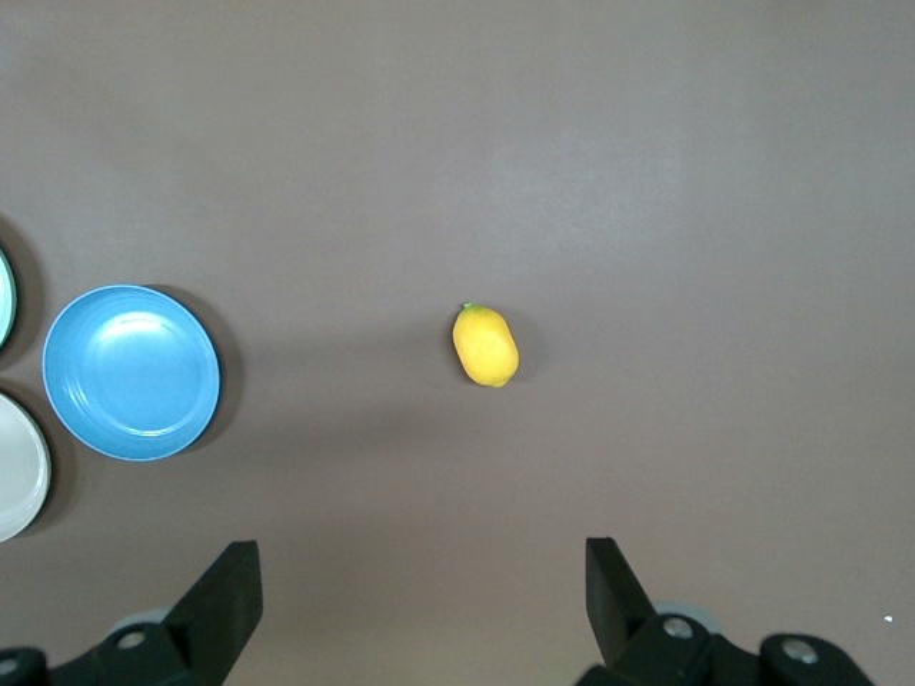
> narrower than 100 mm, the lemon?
Yes.
